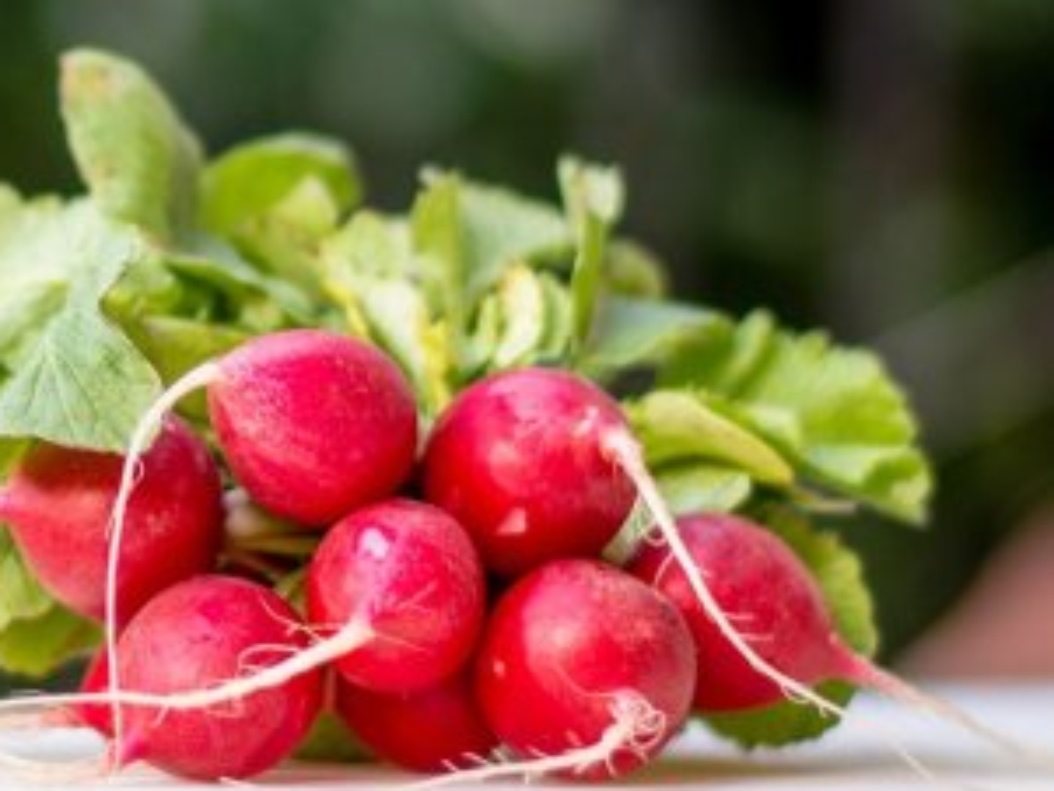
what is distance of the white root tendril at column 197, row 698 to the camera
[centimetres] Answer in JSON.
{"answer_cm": 44.5}
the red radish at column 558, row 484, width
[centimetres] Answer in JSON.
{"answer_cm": 2.7}
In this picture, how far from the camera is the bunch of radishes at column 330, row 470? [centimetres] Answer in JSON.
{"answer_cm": 46.4}
